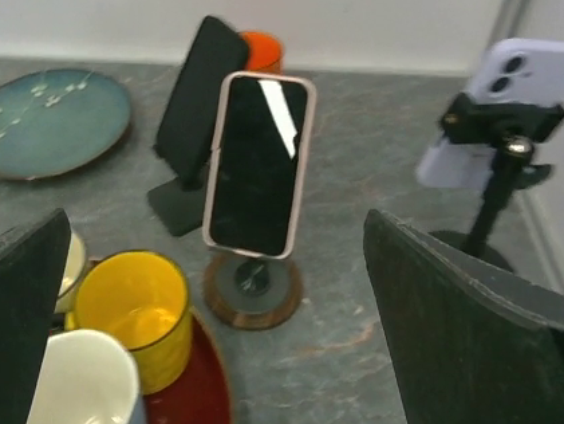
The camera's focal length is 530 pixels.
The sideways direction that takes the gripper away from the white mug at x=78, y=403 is right.
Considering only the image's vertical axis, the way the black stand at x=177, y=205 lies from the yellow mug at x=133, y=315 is up.
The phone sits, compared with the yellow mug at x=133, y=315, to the right in the photo.
